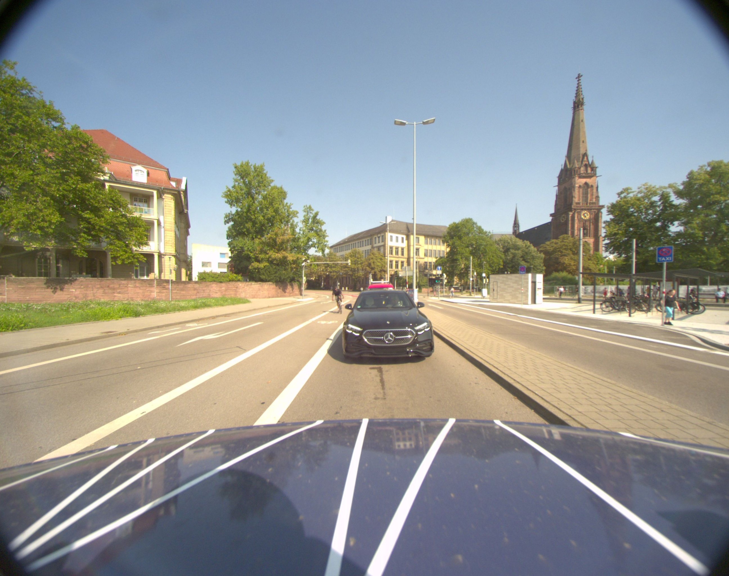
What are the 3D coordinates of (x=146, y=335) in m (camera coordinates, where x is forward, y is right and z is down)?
(9.91, -8.51, 1.72)

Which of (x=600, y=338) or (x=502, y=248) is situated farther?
(x=502, y=248)

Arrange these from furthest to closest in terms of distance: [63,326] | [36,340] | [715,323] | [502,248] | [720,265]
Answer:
[502,248] > [720,265] > [715,323] > [63,326] > [36,340]

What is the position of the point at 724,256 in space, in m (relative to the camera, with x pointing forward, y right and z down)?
(35.74, 50.06, -4.86)

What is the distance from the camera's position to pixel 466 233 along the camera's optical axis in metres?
69.1

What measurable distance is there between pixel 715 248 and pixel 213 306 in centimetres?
6736

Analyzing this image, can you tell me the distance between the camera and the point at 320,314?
16498mm

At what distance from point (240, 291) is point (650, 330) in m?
35.1

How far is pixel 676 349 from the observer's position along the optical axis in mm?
7005

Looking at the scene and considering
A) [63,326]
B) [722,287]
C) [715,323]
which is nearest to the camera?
[63,326]

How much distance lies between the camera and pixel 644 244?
4466 cm

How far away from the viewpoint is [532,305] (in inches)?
899

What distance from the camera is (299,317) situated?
14.6 m

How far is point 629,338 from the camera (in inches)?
333

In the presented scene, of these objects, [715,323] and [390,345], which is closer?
[390,345]

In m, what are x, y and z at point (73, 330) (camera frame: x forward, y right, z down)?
(9.86, -11.27, 1.53)

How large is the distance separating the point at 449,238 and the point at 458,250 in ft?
16.8

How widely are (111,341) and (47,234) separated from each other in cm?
1997

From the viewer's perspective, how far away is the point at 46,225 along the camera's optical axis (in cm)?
1902

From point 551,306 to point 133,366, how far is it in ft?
87.7

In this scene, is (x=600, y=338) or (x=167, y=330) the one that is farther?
(x=167, y=330)

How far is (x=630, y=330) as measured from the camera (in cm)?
990

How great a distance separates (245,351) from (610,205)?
68.0 m
